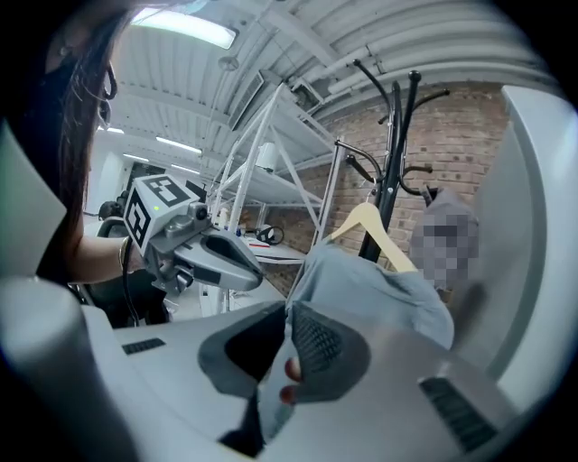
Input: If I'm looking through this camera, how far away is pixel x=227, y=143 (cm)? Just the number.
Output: 283.8
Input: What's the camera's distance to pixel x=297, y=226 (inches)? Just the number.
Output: 50.1
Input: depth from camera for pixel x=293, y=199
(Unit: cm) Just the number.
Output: 113.6
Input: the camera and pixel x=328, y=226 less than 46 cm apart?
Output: no
